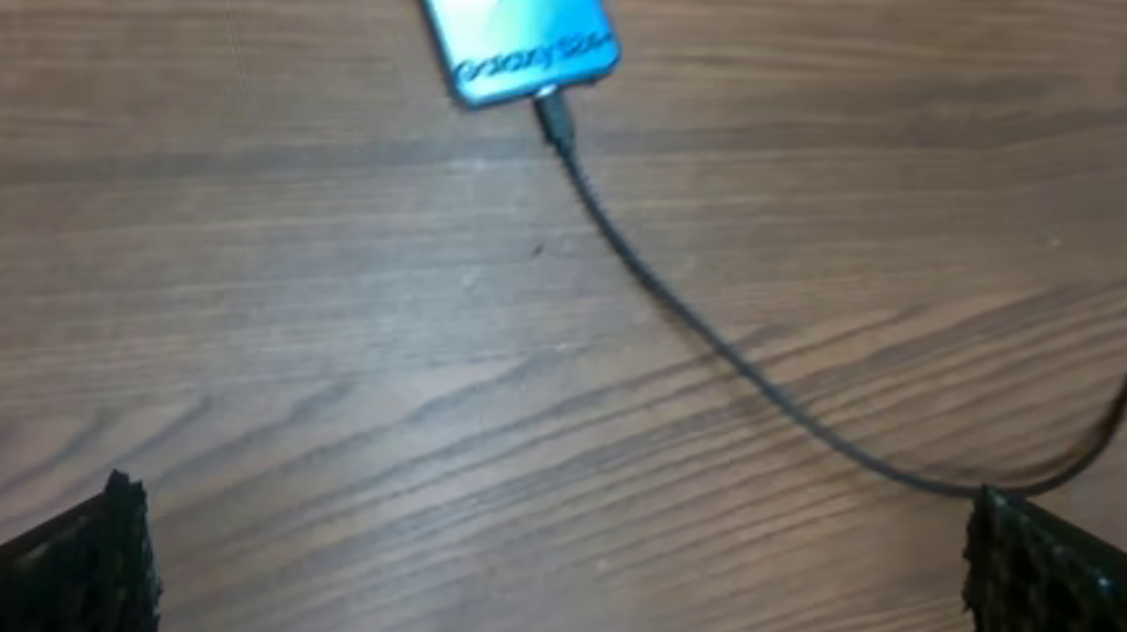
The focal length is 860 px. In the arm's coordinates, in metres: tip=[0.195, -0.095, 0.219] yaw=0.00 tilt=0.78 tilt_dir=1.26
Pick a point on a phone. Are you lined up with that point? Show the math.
Phone: at (522, 30)
Where the gripper would land if lowered vertically: (371, 491)
Error right in the picture ≈ 0.049 m
Error up in the picture ≈ 0.187 m
Picture right, in the arm's axes = (cos(yaw), sin(yaw)) = (cos(0.00), sin(0.00)) = (1.000, 0.000)
Picture up, in the arm's axes = (-sin(yaw), cos(yaw)) = (0.000, 1.000)
Move = error right × picture right + error up × picture up = 0.049 × (1.000, 0.000) + 0.187 × (0.000, 1.000) = (0.049, 0.187) m
New position = tip + move = (0.195, -0.095) + (0.049, 0.187) = (0.244, 0.092) m
Distance to move = √(0.049² + 0.187²) = 0.193 m
Lined up (within 0.02 m)? 0.193 ≥ 0.02, so no
